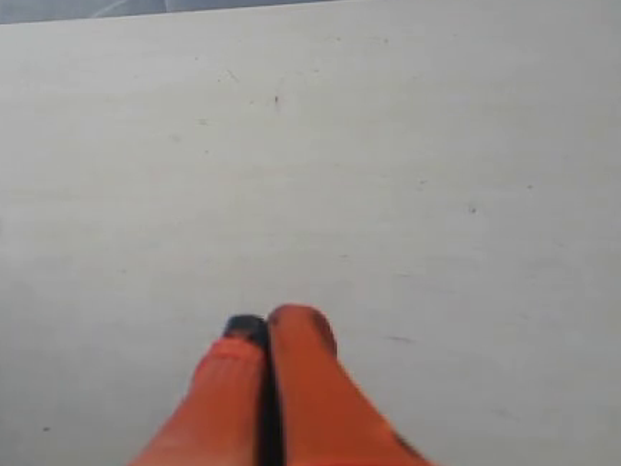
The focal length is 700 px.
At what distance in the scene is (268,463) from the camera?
0.351 ft

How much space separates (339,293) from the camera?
0.365 m

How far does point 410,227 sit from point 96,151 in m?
0.223

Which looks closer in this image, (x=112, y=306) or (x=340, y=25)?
(x=112, y=306)

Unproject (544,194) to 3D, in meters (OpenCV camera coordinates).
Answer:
(0.132, -0.023, 0.413)

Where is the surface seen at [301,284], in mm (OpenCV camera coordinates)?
(-5, 27, 371)

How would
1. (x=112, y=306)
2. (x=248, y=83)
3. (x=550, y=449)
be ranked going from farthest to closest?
1. (x=248, y=83)
2. (x=112, y=306)
3. (x=550, y=449)

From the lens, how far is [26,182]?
0.454m

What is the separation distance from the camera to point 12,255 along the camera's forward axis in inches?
15.78

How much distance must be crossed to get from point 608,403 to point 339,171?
19.9 centimetres

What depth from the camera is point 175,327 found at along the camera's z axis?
35.4 cm

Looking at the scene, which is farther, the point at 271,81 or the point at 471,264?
the point at 271,81

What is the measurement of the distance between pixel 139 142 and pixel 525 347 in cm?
28.5

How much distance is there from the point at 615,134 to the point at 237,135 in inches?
9.48

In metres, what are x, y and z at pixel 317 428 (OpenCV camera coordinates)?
(0.001, 0.022, 0.083)

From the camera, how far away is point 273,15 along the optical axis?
623 millimetres

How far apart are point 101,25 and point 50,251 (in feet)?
1.027

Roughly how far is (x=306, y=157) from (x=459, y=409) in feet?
0.655

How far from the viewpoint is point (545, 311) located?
0.349 meters

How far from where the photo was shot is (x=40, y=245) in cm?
40.6

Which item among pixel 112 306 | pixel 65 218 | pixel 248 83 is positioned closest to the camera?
pixel 112 306

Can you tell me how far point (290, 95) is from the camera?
51.5 cm

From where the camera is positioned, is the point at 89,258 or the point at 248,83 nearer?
the point at 89,258
